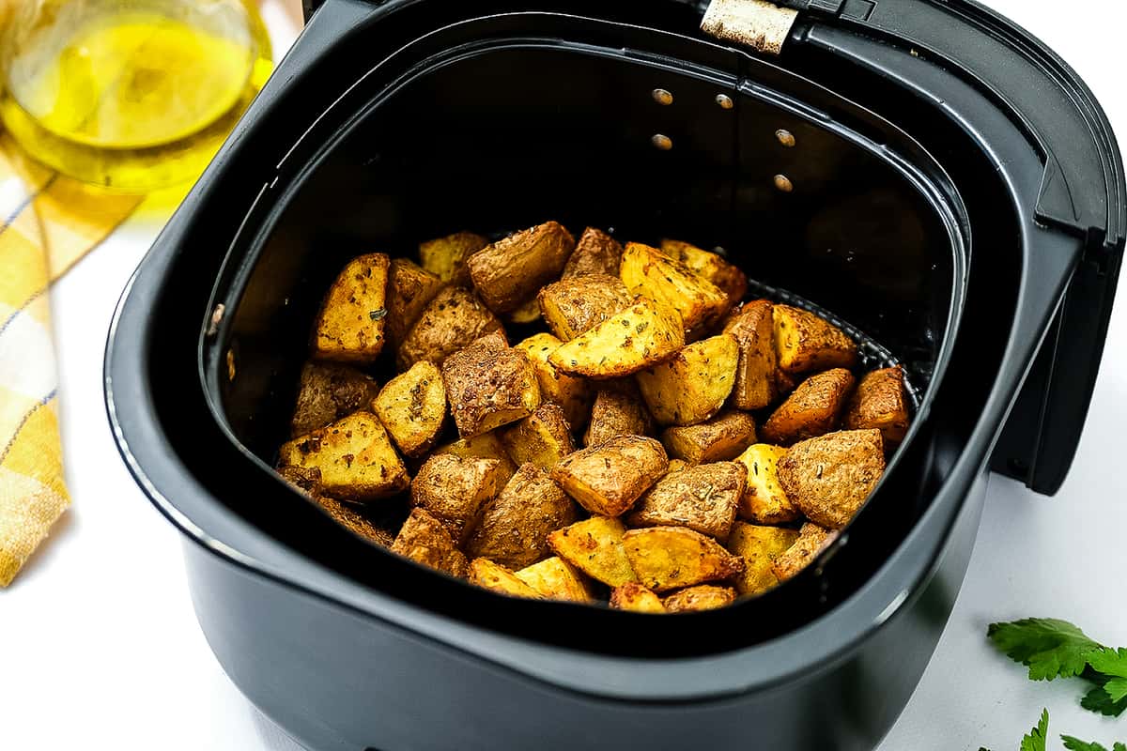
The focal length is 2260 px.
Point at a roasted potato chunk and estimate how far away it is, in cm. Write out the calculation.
Position in the image: (349, 458)
Endpoints: (283, 444), (409, 478)
Size in the image = √((409 − 283)² + (478 − 444)²) = 131 px
Actual size ≈ 3.8 cm
Depth = focal length × actual size ÷ size in the image = 2260 × 3.8 ÷ 131 = 65.6 cm
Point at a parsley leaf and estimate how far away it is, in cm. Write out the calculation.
Position in the image: (1043, 647)
Endpoints: (986, 633), (1101, 648)
Size in the image = √((1101 − 986)² + (648 − 633)²) = 116 px
Actual size ≈ 3.5 cm
Depth = focal length × actual size ÷ size in the image = 2260 × 3.5 ÷ 116 = 68.2 cm
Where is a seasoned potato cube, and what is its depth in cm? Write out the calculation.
Position in the image: (624, 343)
Endpoints: (556, 367), (680, 322)
Size in the image = √((680 − 556)² + (367 − 322)²) = 132 px
Actual size ≈ 3.8 cm
Depth = focal length × actual size ÷ size in the image = 2260 × 3.8 ÷ 132 = 65.1 cm
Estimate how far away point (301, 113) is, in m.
0.649
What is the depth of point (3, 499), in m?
0.710
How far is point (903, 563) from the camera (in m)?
0.558
